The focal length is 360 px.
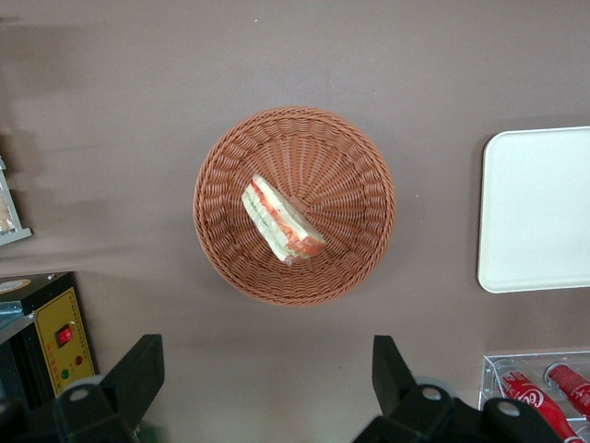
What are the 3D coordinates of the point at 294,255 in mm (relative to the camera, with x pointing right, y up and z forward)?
(-4, -37, 459)

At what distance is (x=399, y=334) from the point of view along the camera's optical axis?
62.4cm

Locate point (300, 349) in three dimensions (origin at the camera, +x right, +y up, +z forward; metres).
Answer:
(0.006, -0.216, 0.628)

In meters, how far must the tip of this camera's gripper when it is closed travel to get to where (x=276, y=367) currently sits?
0.513

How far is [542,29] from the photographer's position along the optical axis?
1.712ft

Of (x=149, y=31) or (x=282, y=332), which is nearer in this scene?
(x=149, y=31)

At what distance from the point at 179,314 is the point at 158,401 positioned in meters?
0.181

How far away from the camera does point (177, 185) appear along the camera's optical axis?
565 millimetres

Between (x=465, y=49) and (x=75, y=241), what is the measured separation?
679 mm

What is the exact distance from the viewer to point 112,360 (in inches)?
24.76

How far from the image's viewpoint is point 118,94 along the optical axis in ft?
1.754

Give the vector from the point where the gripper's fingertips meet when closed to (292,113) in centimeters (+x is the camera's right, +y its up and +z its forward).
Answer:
(0.5, 20.7, 33.0)

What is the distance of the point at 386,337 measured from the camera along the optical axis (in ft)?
0.467

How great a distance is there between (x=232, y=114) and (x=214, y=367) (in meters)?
0.433

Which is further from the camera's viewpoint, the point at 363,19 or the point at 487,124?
the point at 487,124

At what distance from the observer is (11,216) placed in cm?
54.5

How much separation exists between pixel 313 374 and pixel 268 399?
9.6cm

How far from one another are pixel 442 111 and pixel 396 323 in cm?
35.6

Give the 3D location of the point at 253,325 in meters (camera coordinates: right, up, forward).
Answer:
(-0.077, -0.171, 0.618)

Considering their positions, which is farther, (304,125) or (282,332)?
(282,332)

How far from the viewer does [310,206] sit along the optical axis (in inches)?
22.28

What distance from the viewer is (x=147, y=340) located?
13.9cm

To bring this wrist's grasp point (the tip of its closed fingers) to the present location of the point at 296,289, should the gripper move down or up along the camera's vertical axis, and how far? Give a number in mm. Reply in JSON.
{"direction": "down", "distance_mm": 47}

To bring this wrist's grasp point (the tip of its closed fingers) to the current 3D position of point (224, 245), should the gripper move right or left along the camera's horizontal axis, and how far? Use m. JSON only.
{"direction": "left", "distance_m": 0.102}

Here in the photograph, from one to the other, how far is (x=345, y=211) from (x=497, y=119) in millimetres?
273
